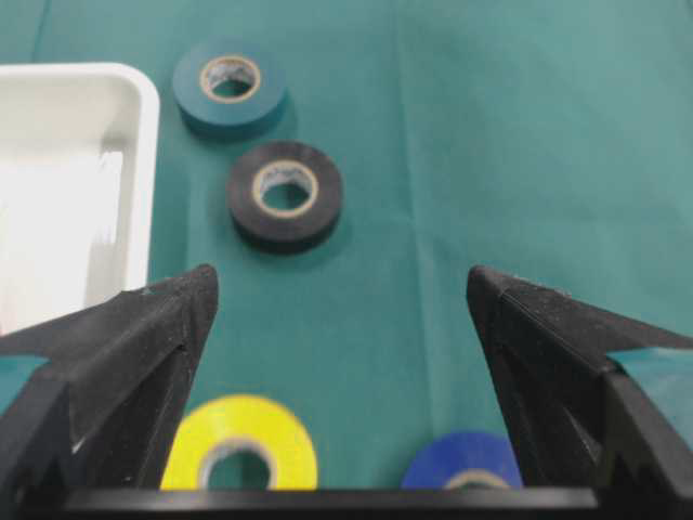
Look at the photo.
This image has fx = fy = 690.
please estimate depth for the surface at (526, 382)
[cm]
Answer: The estimated depth of the surface at (526, 382) from the camera is 13.7 centimeters.
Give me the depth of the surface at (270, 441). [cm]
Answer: From the viewpoint of this photo, the surface at (270, 441) is 33.0 centimeters away.
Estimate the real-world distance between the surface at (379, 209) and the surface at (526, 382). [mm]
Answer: The vector from the surface at (379, 209) to the surface at (526, 382) has a length of 284 millimeters.
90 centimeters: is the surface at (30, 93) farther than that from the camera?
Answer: No.
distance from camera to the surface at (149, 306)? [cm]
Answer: Seen from the camera, the surface at (149, 306) lies at a depth of 12.7 centimeters.
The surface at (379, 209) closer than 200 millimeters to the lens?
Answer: No.
